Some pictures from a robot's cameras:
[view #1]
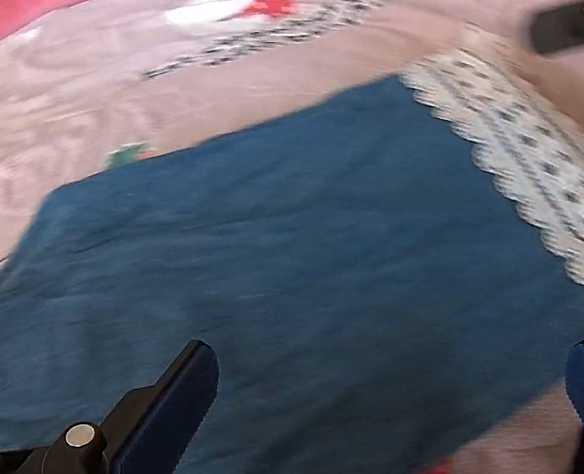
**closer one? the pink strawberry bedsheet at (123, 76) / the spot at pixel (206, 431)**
The spot at pixel (206, 431)

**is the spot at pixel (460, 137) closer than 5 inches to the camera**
Nope

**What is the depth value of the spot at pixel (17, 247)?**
8.7 inches

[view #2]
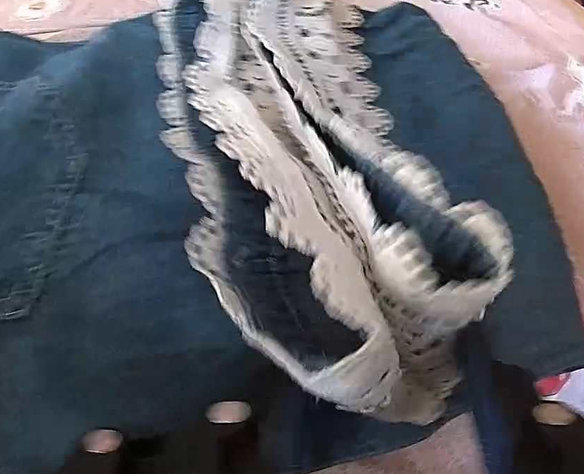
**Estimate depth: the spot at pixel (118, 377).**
4.0 inches

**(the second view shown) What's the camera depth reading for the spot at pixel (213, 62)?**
6.2 inches

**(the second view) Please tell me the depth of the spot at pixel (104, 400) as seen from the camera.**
3.8 inches

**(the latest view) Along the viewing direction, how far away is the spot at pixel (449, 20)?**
13.2 inches

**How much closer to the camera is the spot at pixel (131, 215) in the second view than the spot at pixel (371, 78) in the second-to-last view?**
6.6 inches

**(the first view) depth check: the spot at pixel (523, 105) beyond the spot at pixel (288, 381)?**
Yep

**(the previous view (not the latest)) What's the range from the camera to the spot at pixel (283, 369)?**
6.3 inches

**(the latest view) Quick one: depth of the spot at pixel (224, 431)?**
3.0 inches

